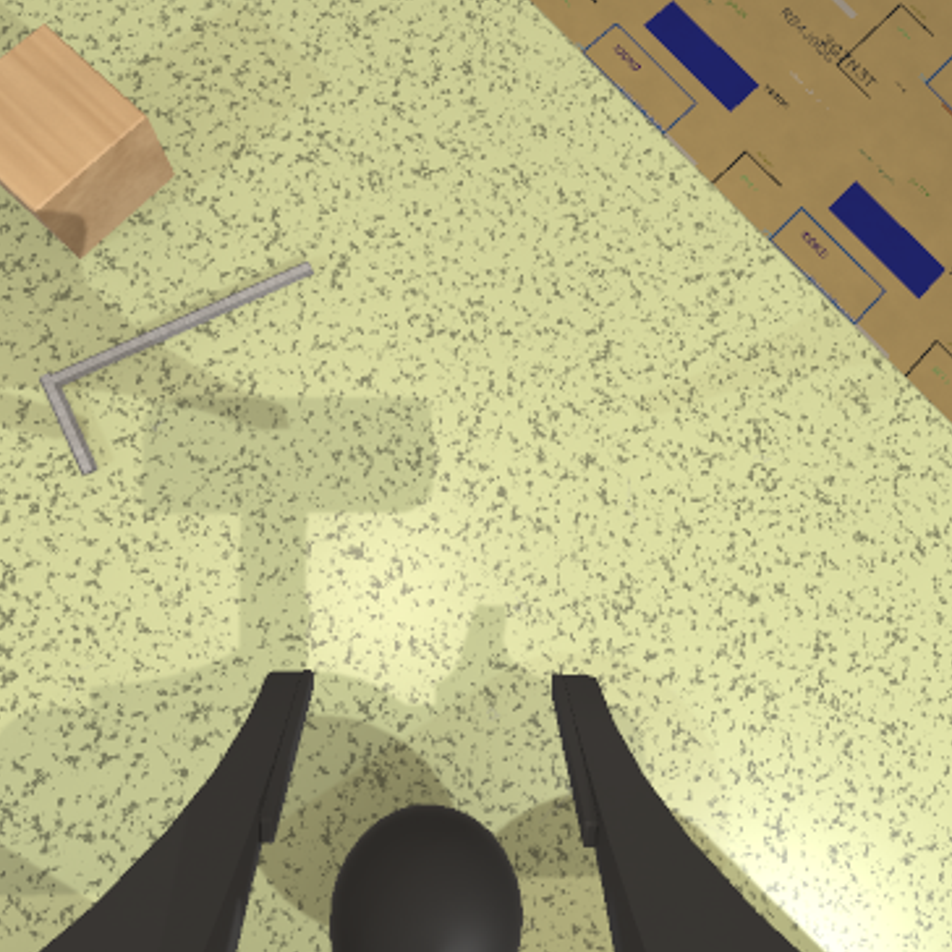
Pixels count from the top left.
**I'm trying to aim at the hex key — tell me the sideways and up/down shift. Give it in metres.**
0.079 m left and 0.044 m up.

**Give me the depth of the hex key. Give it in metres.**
About 0.220 m.

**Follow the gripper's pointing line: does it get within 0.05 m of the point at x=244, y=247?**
Nope.

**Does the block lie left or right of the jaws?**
Left.

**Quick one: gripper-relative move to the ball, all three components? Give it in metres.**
0.002 m left, 0.057 m down and 0.011 m forward.

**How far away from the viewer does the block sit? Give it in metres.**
About 0.197 m.

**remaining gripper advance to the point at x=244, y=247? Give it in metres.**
About 0.105 m.

